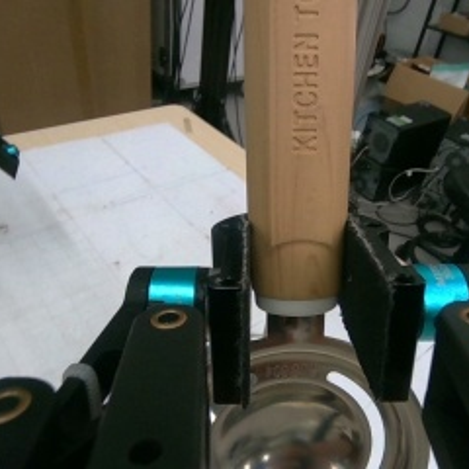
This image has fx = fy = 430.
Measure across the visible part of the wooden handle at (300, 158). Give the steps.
True size ≈ 2.2 cm
Endpoints: (247, 158), (348, 158)
Size in the image = 348 - 247 = 101 px
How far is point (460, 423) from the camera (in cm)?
6.4
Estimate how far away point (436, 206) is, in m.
1.821
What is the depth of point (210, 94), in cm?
157.5
